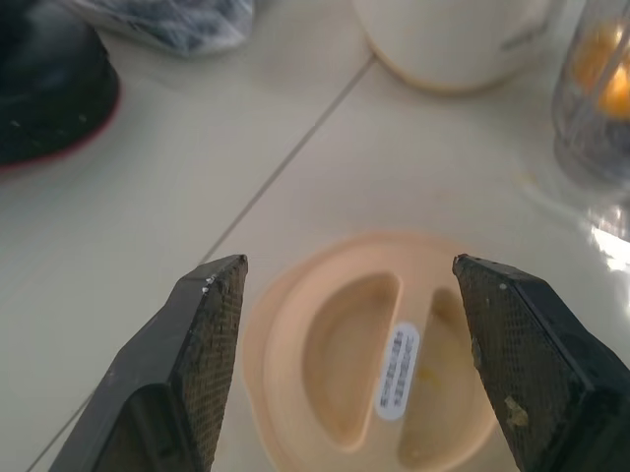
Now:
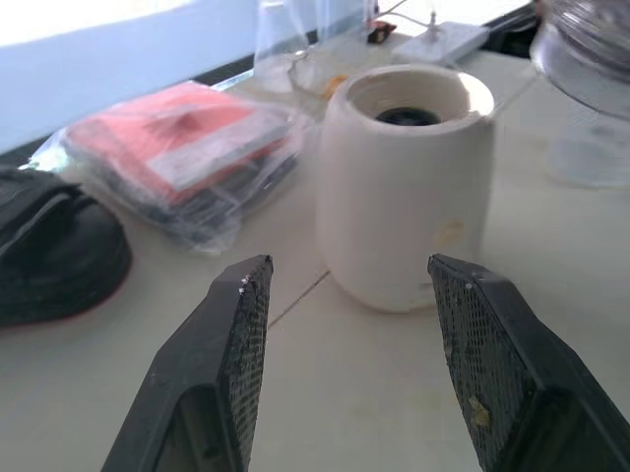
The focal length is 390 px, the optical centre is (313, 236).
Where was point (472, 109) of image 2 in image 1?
out of view
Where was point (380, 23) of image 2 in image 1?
out of view
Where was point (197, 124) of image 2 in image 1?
out of view
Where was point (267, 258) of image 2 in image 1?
on the gripper
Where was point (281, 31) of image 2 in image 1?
out of view
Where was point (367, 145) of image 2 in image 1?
out of view
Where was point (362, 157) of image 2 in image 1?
out of view
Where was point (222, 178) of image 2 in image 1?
out of view
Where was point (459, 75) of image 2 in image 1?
out of view
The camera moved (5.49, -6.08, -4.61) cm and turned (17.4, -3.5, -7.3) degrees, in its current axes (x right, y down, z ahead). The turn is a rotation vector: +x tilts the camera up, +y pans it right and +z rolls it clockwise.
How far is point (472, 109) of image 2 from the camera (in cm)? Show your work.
In image 1: out of view, so can't triangulate
Depth: about 25.0 cm
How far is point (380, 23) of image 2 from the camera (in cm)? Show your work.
In image 1: out of view, so can't triangulate
Depth: about 71.4 cm
